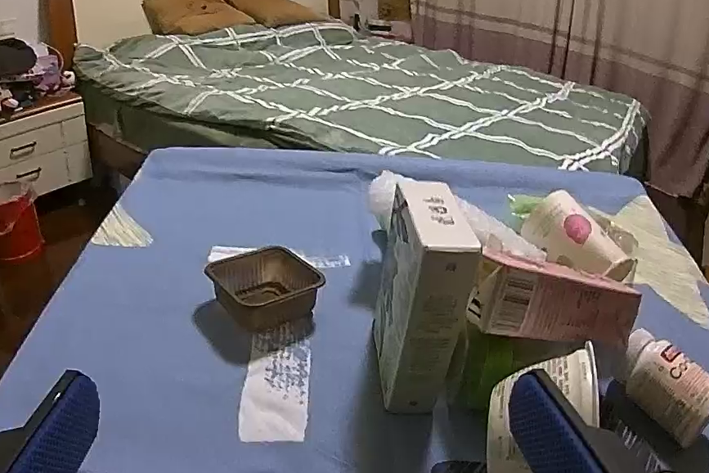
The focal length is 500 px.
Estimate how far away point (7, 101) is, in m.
1.653
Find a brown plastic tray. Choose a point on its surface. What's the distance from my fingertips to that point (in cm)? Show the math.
Where the fingertips would meet: pixel (294, 370), depth ≈ 13.1 cm
Brown plastic tray: pixel (262, 278), depth ≈ 39.6 cm
Forward = object depth - fingertip depth = 39.6 - 13.1 = 26.5 cm
Right of the fingertips ≈ -2.6 cm
Down from the fingertips ≈ -0.4 cm
Distance = √(forward² + right² + down²) = √(26.5² + (-2.6)² + (-0.4)²) = 26.6 cm
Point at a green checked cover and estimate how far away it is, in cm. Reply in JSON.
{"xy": [321, 86], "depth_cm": 168.9}
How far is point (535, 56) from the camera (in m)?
2.853
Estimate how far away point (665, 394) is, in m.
0.243
